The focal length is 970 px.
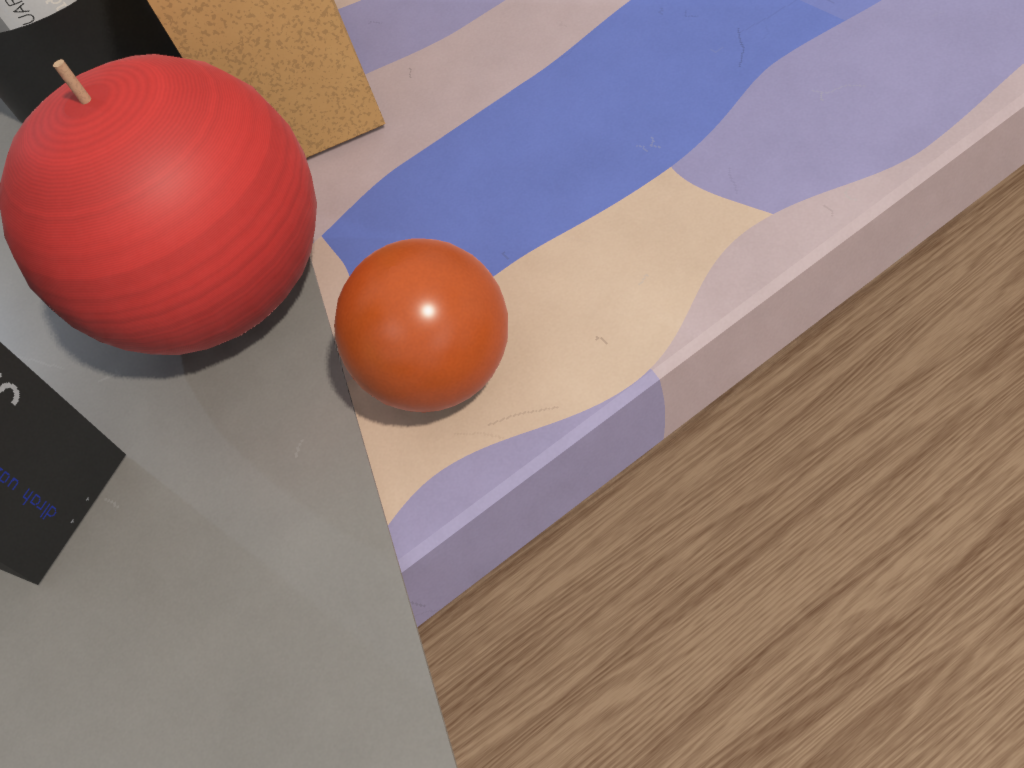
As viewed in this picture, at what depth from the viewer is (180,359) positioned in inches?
10.29

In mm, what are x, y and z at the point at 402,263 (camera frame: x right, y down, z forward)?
(-24, -26, 207)

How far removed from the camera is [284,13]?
10.24 inches

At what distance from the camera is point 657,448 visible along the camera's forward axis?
3.159 feet

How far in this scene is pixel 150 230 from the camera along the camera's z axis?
0.21 meters

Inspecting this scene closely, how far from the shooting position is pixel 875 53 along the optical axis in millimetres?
266

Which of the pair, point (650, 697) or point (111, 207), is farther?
point (650, 697)

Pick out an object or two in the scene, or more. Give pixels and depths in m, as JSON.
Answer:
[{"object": "ball", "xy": [421, 325], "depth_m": 0.203}]

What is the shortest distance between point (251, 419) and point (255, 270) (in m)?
0.04

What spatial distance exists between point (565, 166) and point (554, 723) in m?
0.67

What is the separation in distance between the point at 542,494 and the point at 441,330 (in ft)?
0.16

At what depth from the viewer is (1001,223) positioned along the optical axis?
101.6 centimetres

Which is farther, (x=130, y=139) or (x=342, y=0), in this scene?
(x=342, y=0)

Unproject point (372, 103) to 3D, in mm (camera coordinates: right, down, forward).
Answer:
(-42, -84, 290)

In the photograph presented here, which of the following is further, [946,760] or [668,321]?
[946,760]

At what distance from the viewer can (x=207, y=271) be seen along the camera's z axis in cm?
21.8

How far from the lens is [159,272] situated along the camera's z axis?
0.702 ft

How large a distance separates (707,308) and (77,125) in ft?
0.49
